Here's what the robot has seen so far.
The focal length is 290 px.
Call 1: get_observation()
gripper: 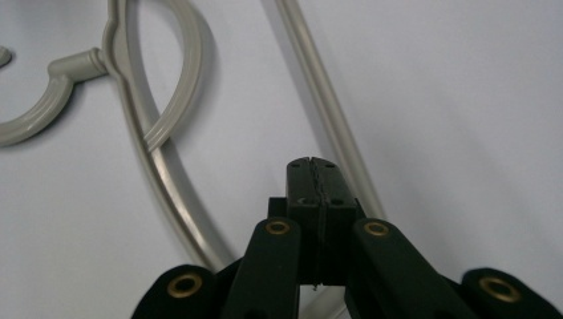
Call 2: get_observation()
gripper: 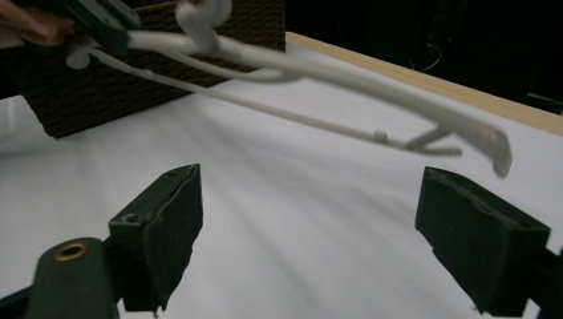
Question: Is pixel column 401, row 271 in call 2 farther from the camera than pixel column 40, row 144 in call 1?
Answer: Yes

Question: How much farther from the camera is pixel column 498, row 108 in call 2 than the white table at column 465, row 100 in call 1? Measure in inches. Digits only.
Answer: 9.5

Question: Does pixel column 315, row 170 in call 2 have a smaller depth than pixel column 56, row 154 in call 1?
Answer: No

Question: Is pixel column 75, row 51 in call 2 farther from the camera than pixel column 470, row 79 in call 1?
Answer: Yes

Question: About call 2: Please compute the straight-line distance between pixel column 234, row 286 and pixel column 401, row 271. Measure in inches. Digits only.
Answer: 4.9

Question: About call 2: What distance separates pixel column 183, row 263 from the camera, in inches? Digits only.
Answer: 3.2

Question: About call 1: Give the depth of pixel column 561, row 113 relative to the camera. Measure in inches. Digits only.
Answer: 6.3

